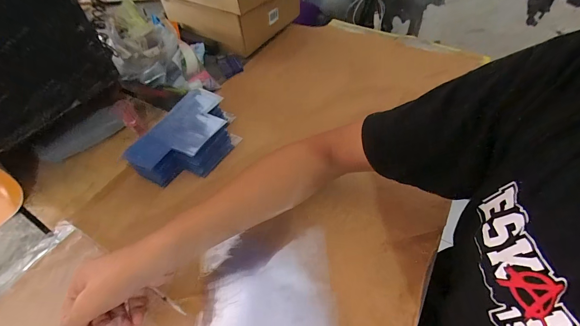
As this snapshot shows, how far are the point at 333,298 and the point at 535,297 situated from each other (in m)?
0.203

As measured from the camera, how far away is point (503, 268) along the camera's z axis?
223mm

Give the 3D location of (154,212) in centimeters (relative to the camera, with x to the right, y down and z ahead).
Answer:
(-21.1, 7.7, 43.4)

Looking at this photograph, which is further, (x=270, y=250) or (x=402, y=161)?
(x=270, y=250)

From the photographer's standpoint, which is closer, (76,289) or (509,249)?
(509,249)

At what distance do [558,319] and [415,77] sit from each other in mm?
570

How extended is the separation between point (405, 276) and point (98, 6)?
67.1 centimetres

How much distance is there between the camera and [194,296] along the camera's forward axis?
34.7 centimetres

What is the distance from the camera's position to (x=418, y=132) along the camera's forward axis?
0.323 meters

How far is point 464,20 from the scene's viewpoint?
1.002 m

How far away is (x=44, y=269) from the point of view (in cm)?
38.7

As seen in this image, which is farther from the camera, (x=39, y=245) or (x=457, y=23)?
(x=457, y=23)

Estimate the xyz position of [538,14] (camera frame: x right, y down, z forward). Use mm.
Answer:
(814, -485, 910)

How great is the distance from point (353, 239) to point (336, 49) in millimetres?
548

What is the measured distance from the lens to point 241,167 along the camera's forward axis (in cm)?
49.4

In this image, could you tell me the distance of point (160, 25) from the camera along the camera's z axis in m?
0.566

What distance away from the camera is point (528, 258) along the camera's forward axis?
202 mm

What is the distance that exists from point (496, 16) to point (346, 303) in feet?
3.655

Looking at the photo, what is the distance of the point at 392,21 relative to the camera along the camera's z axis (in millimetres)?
1144

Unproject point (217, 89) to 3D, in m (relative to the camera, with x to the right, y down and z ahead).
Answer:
(-0.166, -0.168, 0.635)

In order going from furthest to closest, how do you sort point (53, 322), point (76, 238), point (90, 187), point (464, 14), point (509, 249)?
point (464, 14) → point (90, 187) → point (76, 238) → point (53, 322) → point (509, 249)

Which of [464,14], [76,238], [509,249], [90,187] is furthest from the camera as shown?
[464,14]

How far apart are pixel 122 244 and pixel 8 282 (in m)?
0.146
